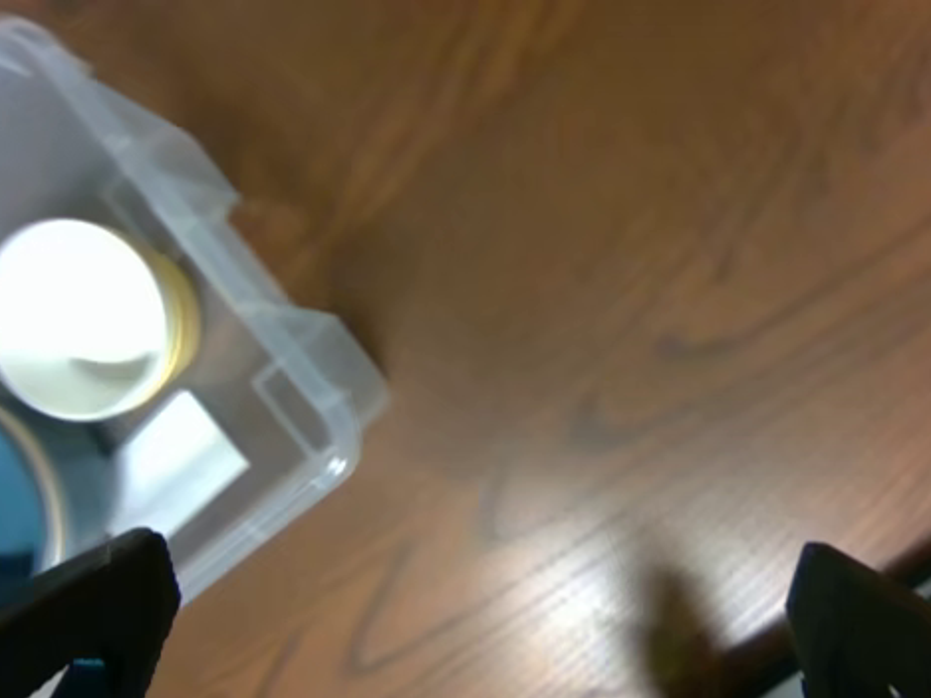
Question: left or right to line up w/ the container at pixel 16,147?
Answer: Left.

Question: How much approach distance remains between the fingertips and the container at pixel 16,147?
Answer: 30.0cm.

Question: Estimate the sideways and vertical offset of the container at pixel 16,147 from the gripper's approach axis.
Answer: 25.8cm left, then 2.8cm up.

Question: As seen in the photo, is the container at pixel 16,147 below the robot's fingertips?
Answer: No.

